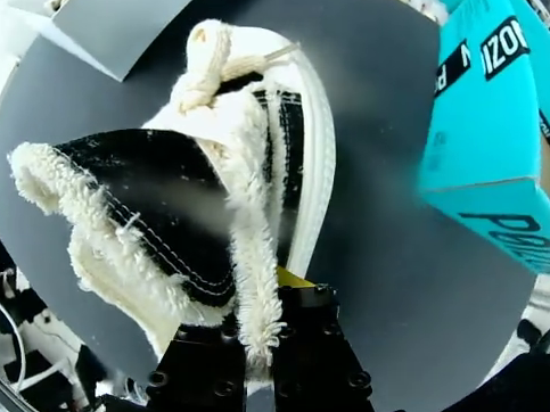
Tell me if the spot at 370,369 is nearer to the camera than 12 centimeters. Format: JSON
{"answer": false}
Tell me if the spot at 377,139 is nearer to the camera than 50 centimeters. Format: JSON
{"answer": true}
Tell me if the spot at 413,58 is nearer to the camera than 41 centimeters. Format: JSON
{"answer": true}
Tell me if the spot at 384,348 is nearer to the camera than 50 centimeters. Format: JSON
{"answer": true}
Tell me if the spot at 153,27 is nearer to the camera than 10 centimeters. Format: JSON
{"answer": false}
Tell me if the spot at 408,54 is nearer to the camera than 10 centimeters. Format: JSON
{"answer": false}
